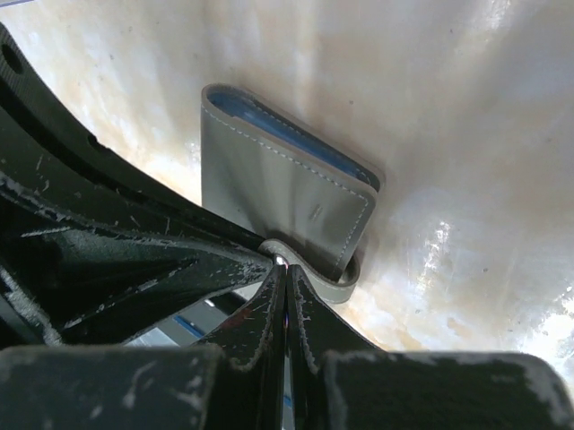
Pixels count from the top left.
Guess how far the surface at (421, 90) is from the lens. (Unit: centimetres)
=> 10.7
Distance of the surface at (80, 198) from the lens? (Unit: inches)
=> 4.1
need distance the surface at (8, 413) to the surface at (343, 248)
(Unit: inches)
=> 4.7
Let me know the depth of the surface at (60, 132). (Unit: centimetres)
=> 11.1
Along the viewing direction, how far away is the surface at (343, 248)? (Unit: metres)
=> 0.141
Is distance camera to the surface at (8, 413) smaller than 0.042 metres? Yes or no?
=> Yes.
